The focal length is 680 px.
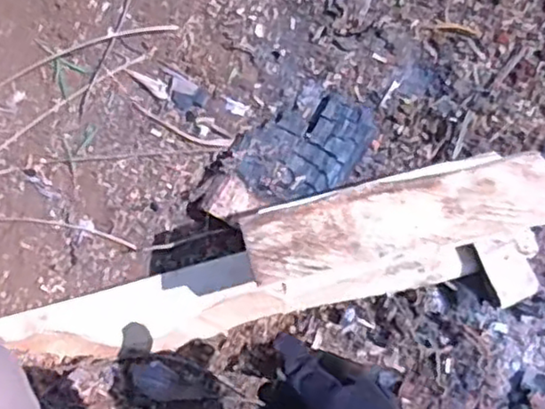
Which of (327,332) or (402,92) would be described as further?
(402,92)

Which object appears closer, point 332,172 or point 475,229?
point 475,229

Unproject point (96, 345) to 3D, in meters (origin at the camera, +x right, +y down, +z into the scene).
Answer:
(-0.200, 0.160, 0.769)

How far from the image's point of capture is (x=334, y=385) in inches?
18.98

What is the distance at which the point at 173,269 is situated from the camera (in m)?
0.795

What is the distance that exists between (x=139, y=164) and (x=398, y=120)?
32.5 cm

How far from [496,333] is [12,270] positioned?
0.559m

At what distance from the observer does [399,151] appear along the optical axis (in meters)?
0.838

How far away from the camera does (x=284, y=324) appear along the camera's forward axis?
0.773 metres

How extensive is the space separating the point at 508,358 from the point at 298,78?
0.405 meters

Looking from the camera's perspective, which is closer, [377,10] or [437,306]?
[437,306]

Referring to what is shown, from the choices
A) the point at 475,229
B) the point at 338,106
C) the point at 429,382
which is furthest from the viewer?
the point at 338,106

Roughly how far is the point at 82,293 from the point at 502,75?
0.572 metres

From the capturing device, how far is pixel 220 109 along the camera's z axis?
83.2 centimetres

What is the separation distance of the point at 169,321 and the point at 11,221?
0.747 ft

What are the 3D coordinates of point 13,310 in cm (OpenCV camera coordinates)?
(-30.3, 12.4, 79.3)

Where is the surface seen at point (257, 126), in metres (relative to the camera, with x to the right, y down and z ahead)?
(-0.018, -0.095, 0.826)

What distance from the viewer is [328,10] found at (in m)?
0.844

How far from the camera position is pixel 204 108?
32.75 inches

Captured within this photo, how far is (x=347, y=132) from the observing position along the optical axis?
31.66 inches

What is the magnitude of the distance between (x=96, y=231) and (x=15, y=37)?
0.249m

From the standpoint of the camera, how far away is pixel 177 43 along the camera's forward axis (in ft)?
2.699

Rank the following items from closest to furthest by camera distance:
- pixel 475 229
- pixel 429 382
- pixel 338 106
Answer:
pixel 475 229, pixel 429 382, pixel 338 106
